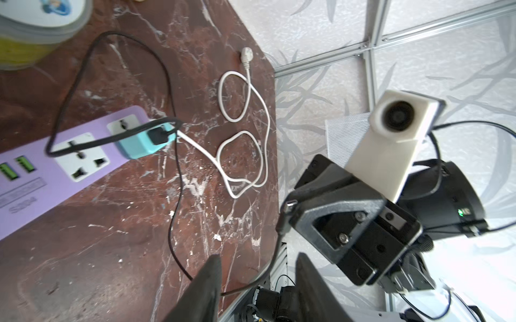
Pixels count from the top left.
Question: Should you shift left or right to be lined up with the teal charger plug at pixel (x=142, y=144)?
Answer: Left, no doubt.

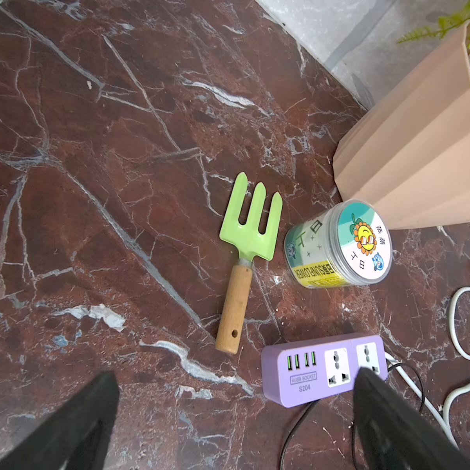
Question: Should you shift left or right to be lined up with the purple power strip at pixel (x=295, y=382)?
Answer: Right, no doubt.

